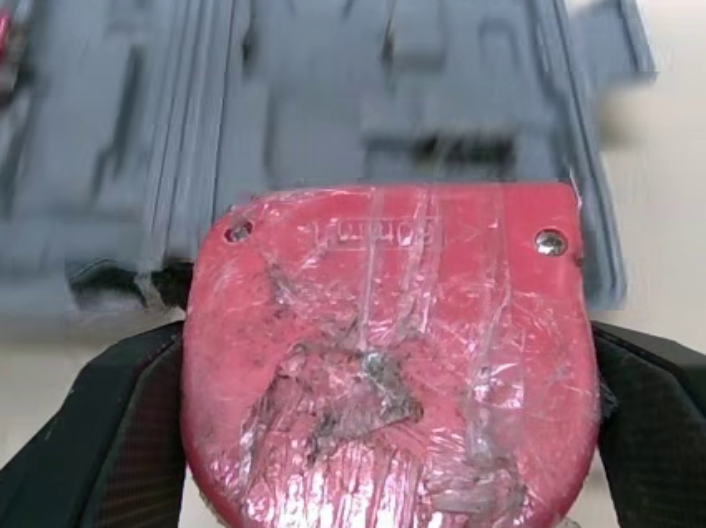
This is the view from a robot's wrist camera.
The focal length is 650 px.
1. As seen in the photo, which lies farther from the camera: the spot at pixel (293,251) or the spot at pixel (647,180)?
The spot at pixel (647,180).
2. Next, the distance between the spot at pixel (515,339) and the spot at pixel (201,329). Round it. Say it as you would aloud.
Four centimetres.
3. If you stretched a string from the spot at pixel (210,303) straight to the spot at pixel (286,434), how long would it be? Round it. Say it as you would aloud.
Two centimetres.
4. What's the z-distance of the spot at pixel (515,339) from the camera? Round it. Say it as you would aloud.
Nine centimetres.
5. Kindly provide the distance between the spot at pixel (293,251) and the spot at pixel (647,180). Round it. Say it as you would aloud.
Sixteen centimetres.
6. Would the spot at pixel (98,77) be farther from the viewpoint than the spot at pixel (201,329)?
Yes.
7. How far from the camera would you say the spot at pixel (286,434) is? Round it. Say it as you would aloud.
Eight centimetres.
